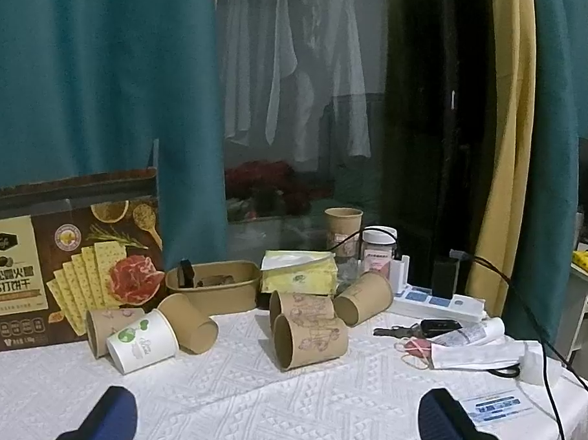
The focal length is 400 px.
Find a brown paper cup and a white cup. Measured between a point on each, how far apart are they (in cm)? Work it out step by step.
Brown paper cup: pixel (195, 331), depth ≈ 54.7 cm
White cup: pixel (145, 342), depth ≈ 50.6 cm
Gap across the image ≈ 6.3 cm
Depth gap = 54.7 − 50.6 = 4.1 cm
Straight-line distance = √(gap across the image² + depth gap²) = √(6.3² + 4.1²) = 7.5 cm
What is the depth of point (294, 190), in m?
1.26
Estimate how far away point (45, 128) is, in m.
0.56
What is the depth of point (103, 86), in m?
0.59
